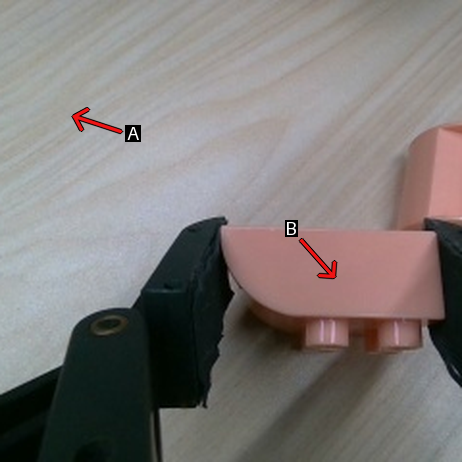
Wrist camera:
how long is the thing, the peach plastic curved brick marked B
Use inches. I'd put the peach plastic curved brick marked B at 1.5 inches.
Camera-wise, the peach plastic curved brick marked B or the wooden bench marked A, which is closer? Closer: the peach plastic curved brick
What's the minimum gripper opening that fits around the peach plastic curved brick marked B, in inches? I'd put it at 0.9 inches.
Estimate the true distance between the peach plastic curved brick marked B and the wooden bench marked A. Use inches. Straight line: 4.4 inches.
